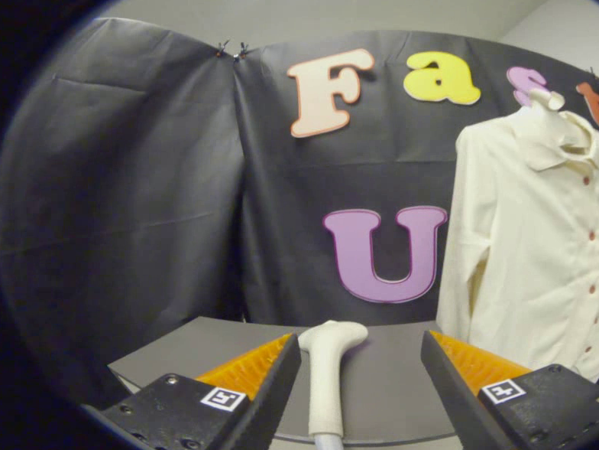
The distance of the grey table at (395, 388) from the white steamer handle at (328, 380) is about 3.6 inches.
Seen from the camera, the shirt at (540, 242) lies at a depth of 9.0 inches.
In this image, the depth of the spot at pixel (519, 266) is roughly 9.6 inches.
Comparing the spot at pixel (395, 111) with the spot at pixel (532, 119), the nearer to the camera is the spot at pixel (532, 119).
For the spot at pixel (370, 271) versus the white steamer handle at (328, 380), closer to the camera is the white steamer handle at (328, 380).
